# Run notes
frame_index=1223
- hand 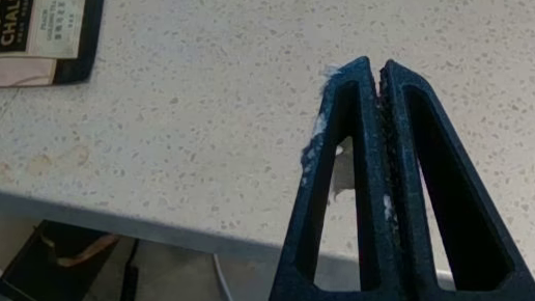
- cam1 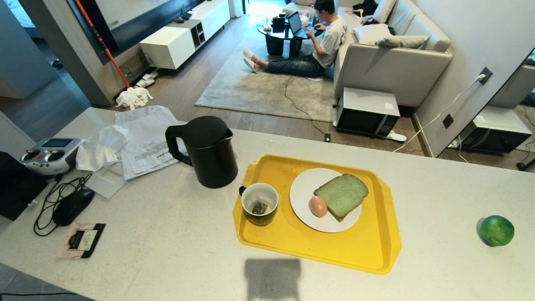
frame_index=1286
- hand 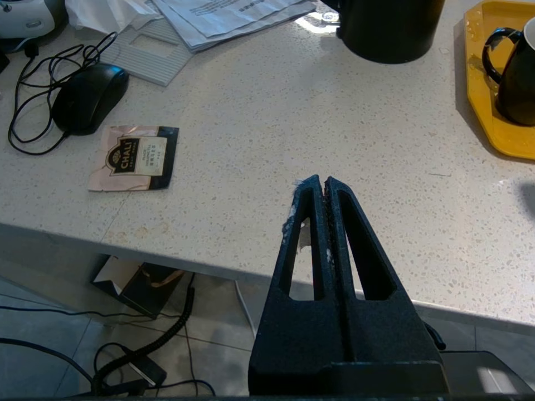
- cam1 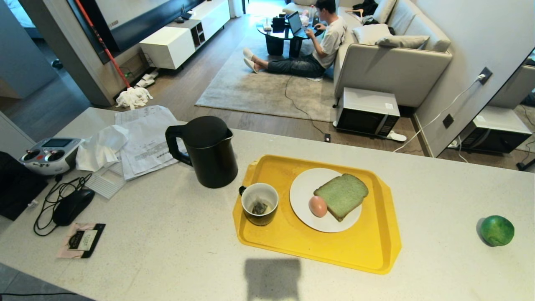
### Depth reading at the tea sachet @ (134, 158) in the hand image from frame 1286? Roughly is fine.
0.43 m

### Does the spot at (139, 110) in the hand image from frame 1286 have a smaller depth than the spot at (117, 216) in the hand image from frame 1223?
no

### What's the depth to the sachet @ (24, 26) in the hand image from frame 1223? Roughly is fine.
0.43 m

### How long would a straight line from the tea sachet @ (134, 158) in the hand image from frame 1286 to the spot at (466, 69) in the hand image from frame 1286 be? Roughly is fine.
0.43 m

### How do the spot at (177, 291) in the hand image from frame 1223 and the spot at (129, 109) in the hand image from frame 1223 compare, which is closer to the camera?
the spot at (129, 109) in the hand image from frame 1223

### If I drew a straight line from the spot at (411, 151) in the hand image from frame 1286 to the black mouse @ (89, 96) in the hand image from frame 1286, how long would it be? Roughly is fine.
0.40 m

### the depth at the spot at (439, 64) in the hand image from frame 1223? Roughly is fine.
0.40 m

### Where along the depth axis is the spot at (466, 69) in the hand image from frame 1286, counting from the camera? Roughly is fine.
0.45 m

